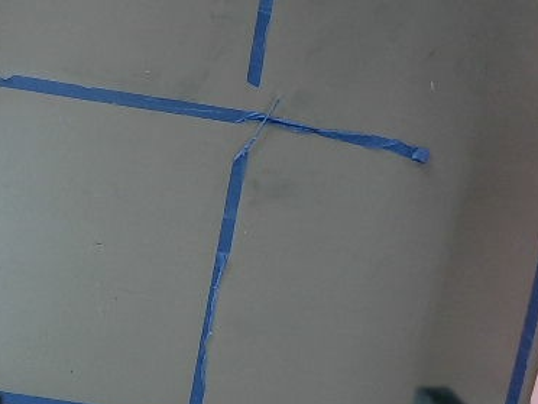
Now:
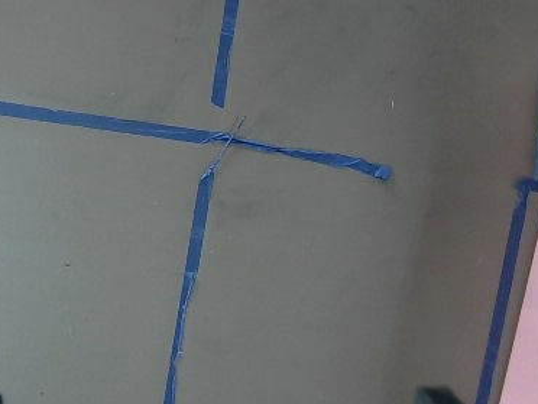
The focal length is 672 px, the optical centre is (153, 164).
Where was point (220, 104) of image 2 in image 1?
[256, 83]
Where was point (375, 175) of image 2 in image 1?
[412, 158]
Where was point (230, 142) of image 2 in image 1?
[265, 122]
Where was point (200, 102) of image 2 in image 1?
[235, 80]
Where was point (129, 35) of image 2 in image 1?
[165, 12]
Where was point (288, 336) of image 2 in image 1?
[320, 319]
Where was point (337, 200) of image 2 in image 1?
[373, 182]
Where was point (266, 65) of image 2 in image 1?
[304, 44]
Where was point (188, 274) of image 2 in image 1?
[220, 254]
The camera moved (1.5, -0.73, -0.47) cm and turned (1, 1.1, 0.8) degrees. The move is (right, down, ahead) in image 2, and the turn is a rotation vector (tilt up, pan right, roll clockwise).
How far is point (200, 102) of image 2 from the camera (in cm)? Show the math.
Same point in image 1: (235, 80)
Lens distortion: small
Without the rotation = (235, 80) rotated by (-1, -1.1, -0.8) degrees = (221, 91)
Parallax in x = 221 - 200 = 21 px
Pixels from centre = 221 - 153 = 68 px
Depth = (focal length × move right - pixels from centre × move ahead) / parallax = (672 × 1.5 - 68 × (-0.47)) / 21 = (1008 - (-31.96)) / 21 = 1039.96 / 21 = 49.5 cm
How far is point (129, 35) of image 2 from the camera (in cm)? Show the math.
Same point in image 1: (165, 12)
Lens distortion: small
Without the rotation = (165, 12) rotated by (-1, -1.1, -0.8) degrees = (150, 24)
Parallax in x = 150 - 129 = 21 px
Pixels from centre = 150 - 153 = -3 px
Depth = (focal length × move right - pixels from centre × move ahead) / parallax = (672 × 1.5 - (-3) × (-0.47)) / 21 = (1008 - 1.41) / 21 = 1006.59 / 21 = 47.9 cm
